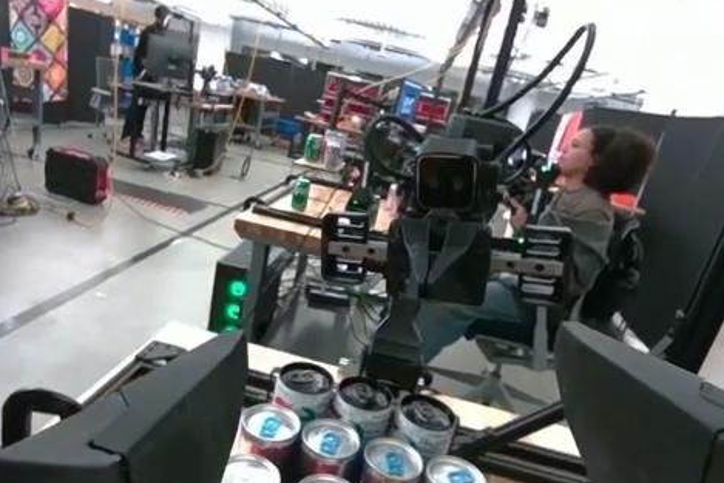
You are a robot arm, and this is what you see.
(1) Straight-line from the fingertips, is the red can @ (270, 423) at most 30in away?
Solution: yes
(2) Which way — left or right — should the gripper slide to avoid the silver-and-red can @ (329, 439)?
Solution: right
